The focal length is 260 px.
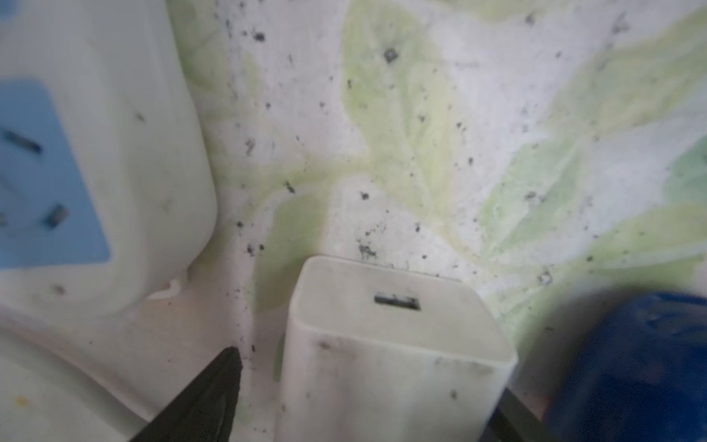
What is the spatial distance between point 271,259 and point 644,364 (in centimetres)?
11.0

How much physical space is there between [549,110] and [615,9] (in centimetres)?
2.4

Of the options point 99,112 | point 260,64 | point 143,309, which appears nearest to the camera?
point 99,112

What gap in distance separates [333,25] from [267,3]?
1.8 cm

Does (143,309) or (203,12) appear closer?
(203,12)

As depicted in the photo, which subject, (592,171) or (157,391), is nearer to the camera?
(592,171)

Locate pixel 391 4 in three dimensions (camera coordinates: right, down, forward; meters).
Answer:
(0.010, -0.051, 0.066)

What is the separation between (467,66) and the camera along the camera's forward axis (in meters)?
0.070

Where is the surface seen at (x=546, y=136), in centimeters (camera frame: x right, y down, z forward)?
(5.4, -2.2, 7.5)

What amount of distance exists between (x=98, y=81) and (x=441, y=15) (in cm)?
7.7

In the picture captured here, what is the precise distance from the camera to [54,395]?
117mm

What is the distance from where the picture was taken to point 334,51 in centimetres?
7.0

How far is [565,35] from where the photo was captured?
67 millimetres

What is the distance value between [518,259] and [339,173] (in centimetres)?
6.4

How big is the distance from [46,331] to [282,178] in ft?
0.390

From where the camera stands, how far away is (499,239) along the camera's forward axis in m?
0.085

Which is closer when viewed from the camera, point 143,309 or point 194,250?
point 194,250

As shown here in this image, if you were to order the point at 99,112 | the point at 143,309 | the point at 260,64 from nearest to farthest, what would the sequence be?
the point at 99,112, the point at 260,64, the point at 143,309

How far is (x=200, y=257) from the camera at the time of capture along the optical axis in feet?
0.299

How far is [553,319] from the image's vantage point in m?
0.095

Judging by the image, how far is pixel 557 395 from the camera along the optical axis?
0.097 m

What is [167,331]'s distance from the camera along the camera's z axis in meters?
0.103

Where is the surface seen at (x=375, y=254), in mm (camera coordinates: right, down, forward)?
(7, 10, 89)
